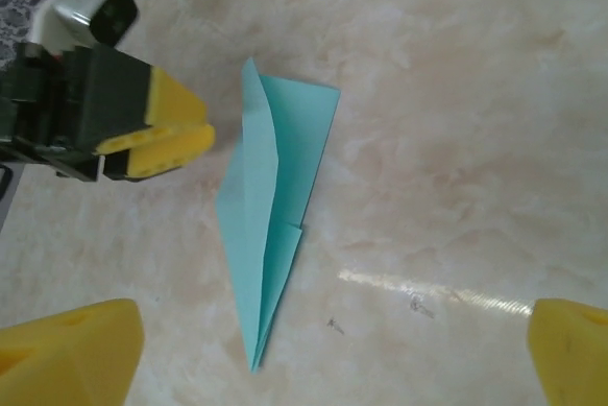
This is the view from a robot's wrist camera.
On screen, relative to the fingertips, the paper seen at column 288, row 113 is higher.
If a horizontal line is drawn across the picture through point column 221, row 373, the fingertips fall above it.
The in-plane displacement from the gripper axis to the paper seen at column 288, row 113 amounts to 3.3 centimetres left and 2.5 centimetres down.
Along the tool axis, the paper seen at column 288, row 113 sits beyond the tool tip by 21.9 centimetres.
